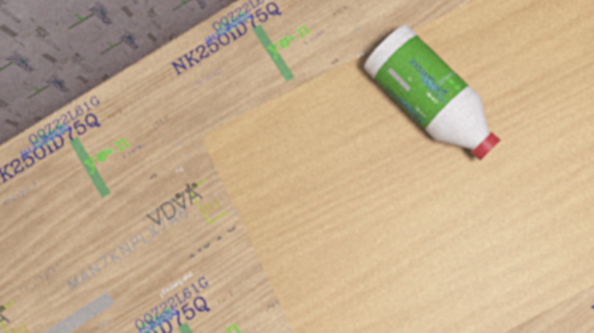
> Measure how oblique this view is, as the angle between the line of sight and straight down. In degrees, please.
9
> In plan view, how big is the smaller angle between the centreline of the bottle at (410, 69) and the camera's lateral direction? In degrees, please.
47
